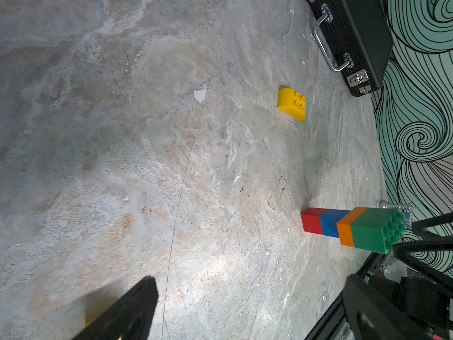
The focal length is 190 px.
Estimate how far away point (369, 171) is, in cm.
54.2
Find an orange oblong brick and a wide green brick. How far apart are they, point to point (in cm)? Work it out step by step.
Orange oblong brick: at (345, 223), depth ≈ 26.8 cm
Wide green brick: at (377, 228), depth ≈ 23.8 cm
Gap across the image ≈ 2.5 cm
Depth gap = 26.8 - 23.8 = 3.0 cm
Straight-line distance = √(gap across the image² + depth gap²) = √(2.5² + 3.0²) = 3.9 cm
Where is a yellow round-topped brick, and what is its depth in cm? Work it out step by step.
Position in the image: (292, 102)
Opposite edges: (278, 94), (305, 110)
Size in the image = √((305 - 278)² + (110 - 94)²) = 31 px
True size ≈ 5.4 cm
Depth = focal length × true size / size in the image = 190 × 5.4 / 31 = 33.1 cm
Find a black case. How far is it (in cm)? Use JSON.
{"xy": [356, 33], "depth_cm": 40.4}
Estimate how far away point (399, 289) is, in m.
0.401
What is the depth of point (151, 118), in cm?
20.9
